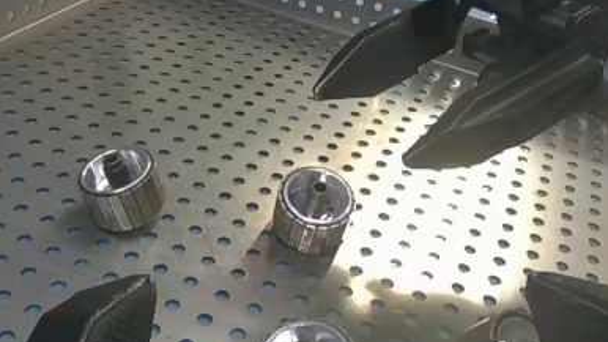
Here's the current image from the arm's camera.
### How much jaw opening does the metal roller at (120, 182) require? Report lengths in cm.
I'd put it at 3.2 cm.

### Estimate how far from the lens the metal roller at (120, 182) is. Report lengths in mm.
Roughly 270 mm from the viewpoint.

